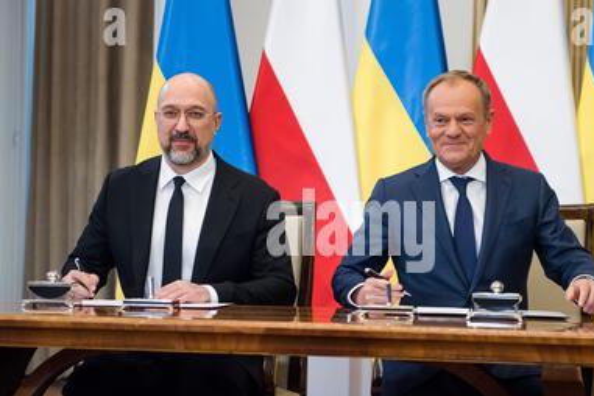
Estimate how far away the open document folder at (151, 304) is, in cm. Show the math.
Endpoints: (74, 303), (229, 304)
Actual size ≈ 33.9 cm
Size in pixels = √((229 − 74)² + (304 − 303)²) = 155 px
Focal length ≈ 1750 px
Depth = focal length × actual size ÷ size in pixels = 1750 × 33.9 ÷ 155 = 382.7 cm
